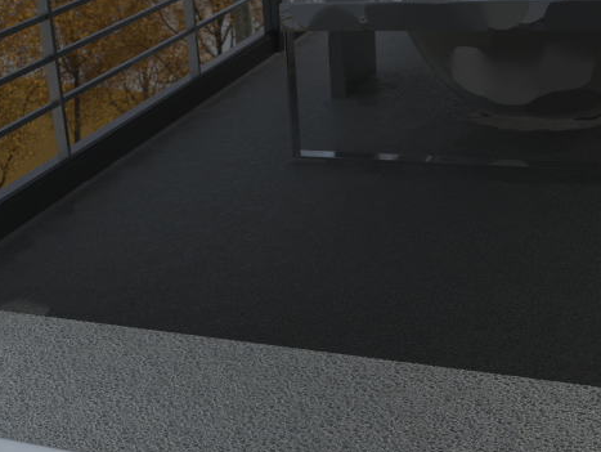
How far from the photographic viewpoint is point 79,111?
95.7 inches

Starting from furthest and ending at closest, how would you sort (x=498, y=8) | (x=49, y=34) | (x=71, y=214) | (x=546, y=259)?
(x=71, y=214)
(x=49, y=34)
(x=546, y=259)
(x=498, y=8)

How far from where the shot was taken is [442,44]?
2.11 metres

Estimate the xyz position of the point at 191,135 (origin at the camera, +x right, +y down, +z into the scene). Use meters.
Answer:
(-0.23, -0.19, 2.36)

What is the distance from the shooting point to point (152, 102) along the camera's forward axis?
7.75 ft

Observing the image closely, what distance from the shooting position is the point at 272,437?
2143 mm

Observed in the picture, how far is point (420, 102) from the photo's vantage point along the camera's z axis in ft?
7.11

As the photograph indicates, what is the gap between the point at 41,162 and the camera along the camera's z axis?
252 cm

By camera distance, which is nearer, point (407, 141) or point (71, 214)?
point (407, 141)

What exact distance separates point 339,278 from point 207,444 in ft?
1.51

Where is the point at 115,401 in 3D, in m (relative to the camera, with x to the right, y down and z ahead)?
(-0.37, 0.36, 2.29)

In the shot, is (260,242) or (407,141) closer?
(407,141)

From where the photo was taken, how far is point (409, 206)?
225cm

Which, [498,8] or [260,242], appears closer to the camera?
[498,8]

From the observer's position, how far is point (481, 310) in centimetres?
229

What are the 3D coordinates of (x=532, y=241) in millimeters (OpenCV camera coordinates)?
(427, 29, 2199)

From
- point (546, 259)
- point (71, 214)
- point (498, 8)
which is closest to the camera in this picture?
point (498, 8)

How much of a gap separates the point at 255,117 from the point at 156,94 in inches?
8.8

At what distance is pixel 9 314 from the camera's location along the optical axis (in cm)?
270

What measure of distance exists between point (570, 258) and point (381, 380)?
0.44 meters

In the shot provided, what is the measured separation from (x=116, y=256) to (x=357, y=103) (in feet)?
2.25

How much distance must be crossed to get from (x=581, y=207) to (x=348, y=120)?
455 millimetres

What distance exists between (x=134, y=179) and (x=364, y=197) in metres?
0.51
